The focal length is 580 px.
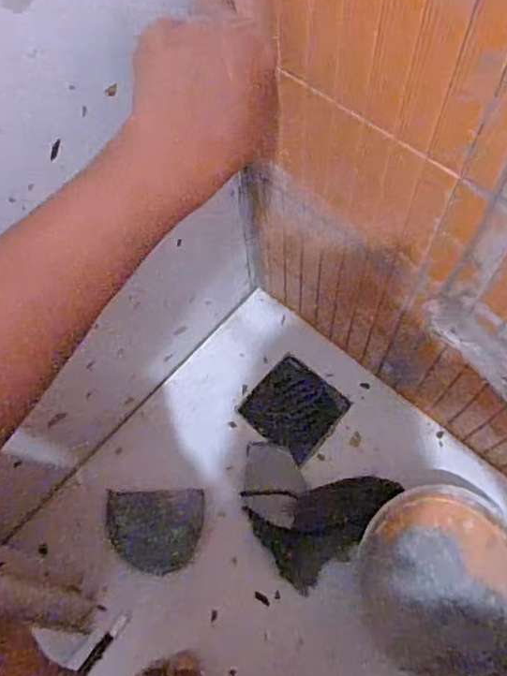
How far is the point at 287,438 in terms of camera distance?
771 millimetres

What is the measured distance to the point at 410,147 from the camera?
39.4 cm

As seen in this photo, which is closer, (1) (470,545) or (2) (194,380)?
(1) (470,545)

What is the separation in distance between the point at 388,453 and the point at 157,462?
295 mm

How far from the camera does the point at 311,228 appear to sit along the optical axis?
0.603 meters

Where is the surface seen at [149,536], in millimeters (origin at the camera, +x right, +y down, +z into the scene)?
(-124, 235, 725)

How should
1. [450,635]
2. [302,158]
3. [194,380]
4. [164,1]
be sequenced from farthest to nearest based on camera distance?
1. [194,380]
2. [450,635]
3. [302,158]
4. [164,1]

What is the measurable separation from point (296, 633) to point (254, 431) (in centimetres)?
23.2

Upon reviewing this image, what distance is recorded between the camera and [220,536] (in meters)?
0.726

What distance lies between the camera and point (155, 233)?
29.5cm

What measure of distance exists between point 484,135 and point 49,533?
65.0 cm

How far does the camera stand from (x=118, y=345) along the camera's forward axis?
640mm

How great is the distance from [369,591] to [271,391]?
0.873 feet

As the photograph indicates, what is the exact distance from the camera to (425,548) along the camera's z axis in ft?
2.288

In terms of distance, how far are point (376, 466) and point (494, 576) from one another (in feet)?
0.566

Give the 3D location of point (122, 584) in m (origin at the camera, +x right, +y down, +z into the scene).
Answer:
(-0.152, 0.284, 0.710)

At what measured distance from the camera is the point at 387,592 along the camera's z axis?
27.06 inches

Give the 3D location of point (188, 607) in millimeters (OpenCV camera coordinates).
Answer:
(-73, 305, 699)

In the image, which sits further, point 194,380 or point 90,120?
point 194,380

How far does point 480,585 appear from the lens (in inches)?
26.80

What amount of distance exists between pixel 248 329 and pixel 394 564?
1.158 ft

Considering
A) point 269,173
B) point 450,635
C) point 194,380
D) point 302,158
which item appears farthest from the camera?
point 194,380

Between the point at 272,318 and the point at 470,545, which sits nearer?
the point at 470,545
